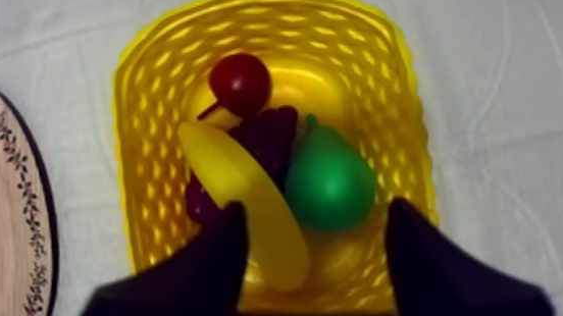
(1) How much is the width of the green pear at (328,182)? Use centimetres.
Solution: Around 6.3 cm
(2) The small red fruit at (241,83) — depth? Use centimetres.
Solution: Around 27.4 cm
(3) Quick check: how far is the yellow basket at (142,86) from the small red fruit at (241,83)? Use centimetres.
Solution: Around 7.2 cm
